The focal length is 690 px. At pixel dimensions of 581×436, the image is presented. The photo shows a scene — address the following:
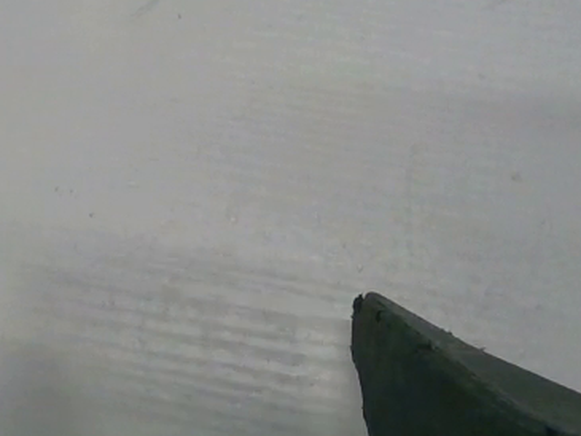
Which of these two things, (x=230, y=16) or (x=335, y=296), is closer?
(x=335, y=296)

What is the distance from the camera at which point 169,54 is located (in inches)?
7.99

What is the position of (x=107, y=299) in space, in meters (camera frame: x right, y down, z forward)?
(-0.050, 0.022, 0.182)

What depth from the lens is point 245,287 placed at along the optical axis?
182 mm

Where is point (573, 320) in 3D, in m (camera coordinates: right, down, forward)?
(0.066, 0.024, 0.176)

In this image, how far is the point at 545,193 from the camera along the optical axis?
18.6 cm

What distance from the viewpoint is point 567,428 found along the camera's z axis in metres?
0.082

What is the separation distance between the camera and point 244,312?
17.9 centimetres

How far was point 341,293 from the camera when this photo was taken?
0.591 feet

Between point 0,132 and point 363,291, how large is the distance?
0.116 metres

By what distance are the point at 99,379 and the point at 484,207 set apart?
0.356 feet

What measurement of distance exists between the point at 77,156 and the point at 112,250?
3.1 cm

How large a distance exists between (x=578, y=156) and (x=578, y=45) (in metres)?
0.032

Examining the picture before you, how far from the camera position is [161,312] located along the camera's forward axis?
18.0 centimetres

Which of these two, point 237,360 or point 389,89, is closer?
point 237,360

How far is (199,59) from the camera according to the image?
0.202m

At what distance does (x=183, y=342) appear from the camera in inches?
7.00

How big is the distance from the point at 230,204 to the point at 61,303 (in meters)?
0.054

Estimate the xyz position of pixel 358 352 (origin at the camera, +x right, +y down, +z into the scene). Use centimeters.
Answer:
(1.4, 2.9, 15.2)

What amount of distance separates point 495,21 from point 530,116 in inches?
1.16
